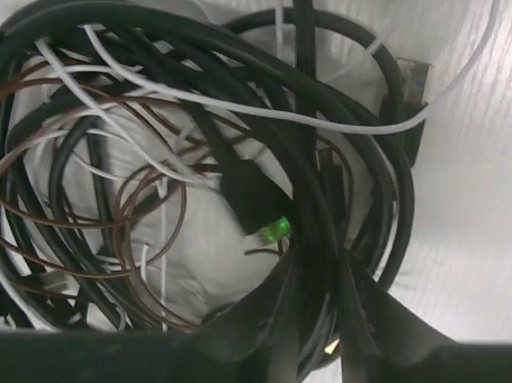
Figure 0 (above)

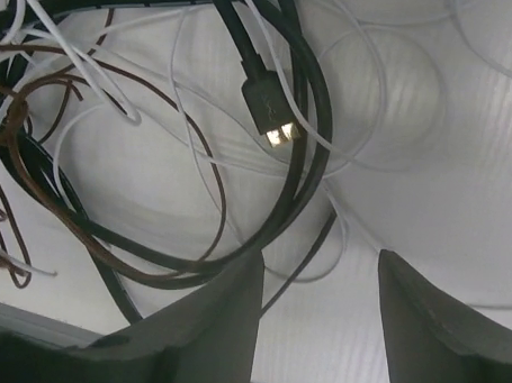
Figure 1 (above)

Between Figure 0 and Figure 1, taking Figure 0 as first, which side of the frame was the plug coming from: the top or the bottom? the bottom
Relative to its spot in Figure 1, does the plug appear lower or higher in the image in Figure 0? lower
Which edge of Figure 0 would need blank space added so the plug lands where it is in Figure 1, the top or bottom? bottom
